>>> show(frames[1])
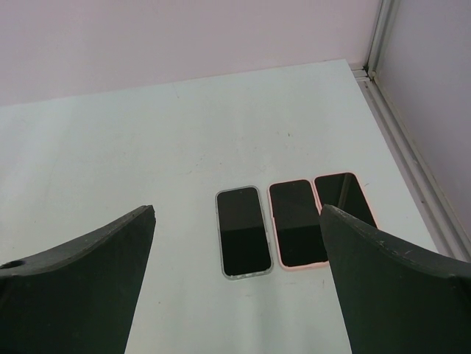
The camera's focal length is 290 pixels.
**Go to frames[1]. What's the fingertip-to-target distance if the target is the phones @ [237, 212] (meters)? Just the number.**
0.324

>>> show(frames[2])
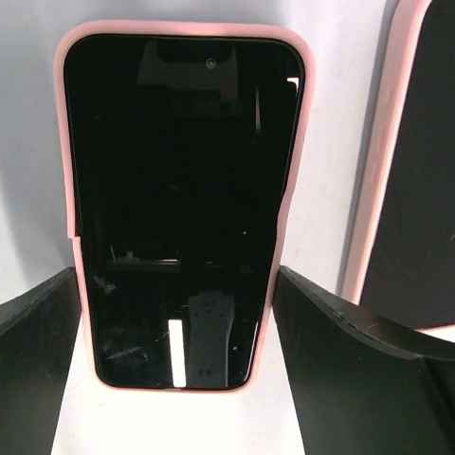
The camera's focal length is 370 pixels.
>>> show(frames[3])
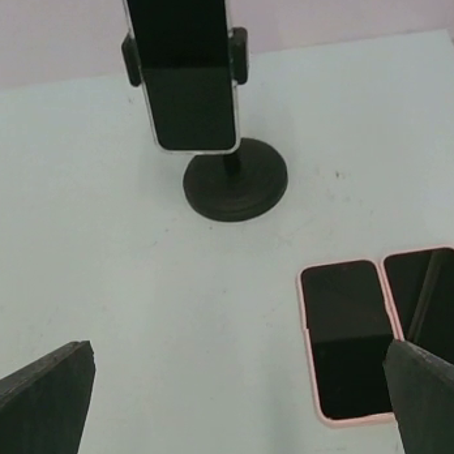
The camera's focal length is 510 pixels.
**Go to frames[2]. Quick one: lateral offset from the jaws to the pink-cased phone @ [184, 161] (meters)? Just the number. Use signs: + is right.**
0.003

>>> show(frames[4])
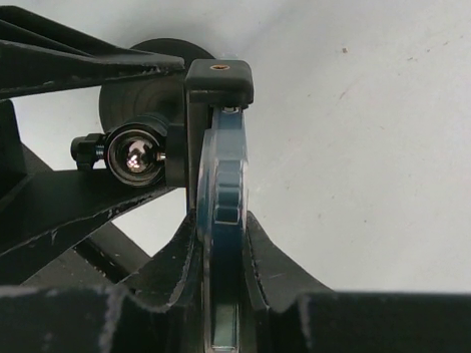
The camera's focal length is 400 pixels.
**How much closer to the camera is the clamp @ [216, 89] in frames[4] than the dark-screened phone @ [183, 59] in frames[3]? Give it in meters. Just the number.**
0.226

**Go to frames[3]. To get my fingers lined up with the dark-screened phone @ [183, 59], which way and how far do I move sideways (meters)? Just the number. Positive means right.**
-0.042

